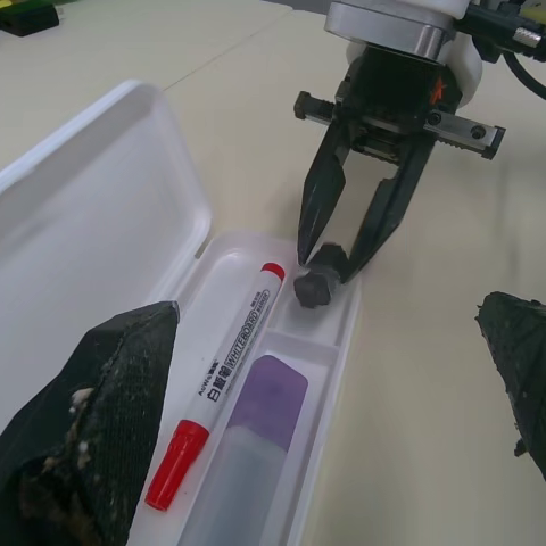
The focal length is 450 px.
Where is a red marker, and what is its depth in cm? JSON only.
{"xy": [193, 431], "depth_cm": 17.8}
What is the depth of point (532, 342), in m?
0.080
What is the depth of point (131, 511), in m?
0.070
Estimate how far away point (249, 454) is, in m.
0.182
